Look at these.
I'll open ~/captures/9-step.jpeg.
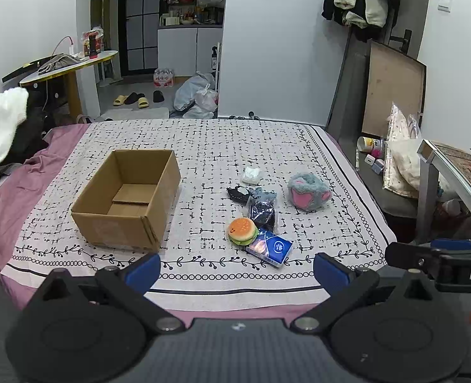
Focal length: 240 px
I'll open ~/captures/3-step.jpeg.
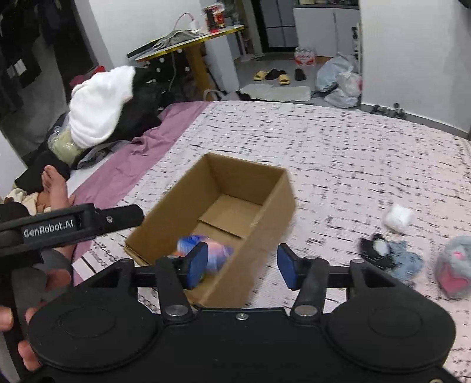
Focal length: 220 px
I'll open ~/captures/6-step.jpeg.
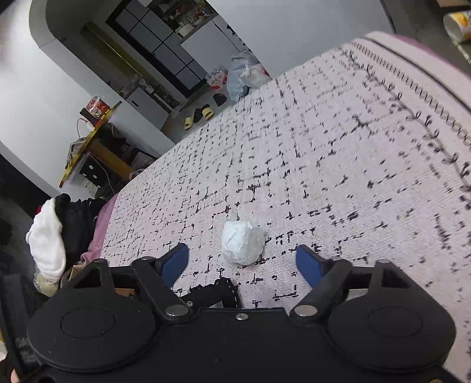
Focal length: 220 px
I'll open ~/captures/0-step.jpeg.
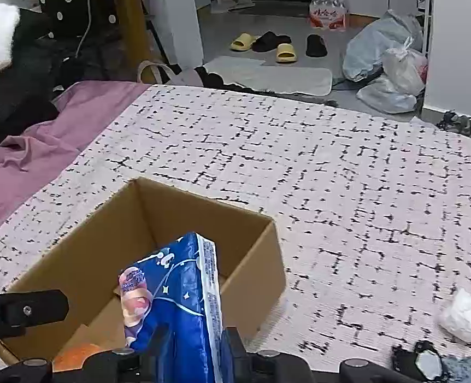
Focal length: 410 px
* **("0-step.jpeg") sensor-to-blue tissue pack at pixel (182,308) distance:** 0.4 feet
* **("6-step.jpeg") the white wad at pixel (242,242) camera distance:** 0.7 feet
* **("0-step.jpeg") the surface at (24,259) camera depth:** 1.4 feet
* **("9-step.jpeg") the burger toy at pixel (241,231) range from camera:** 1.4 feet
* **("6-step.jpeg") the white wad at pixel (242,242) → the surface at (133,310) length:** 0.5 feet
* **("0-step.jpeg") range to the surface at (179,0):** 5.8 feet
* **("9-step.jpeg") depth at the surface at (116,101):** 6.8 feet
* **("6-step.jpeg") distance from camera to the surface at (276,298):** 0.6 feet
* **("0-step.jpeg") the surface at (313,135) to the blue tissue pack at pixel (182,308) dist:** 1.7 feet
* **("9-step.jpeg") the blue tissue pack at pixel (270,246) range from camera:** 1.4 feet
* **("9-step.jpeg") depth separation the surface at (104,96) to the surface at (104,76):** 1.2 feet
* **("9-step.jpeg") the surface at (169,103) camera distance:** 7.0 feet
